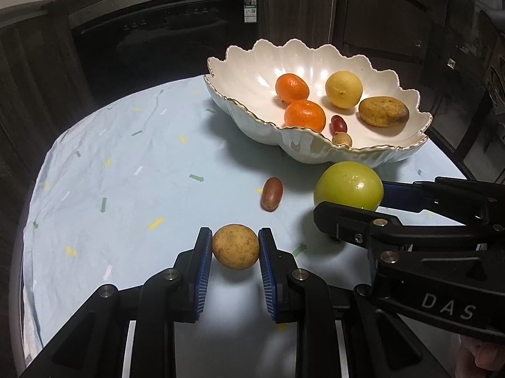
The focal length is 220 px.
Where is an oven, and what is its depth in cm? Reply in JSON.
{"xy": [174, 22], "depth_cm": 50.8}
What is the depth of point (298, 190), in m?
0.195
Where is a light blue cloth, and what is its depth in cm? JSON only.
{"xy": [114, 180], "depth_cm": 20.7}
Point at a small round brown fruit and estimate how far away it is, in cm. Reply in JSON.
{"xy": [236, 246], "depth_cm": 10.8}
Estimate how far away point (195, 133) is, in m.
0.254
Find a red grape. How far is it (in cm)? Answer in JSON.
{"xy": [272, 194], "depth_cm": 17.9}
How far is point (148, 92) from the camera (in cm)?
33.6
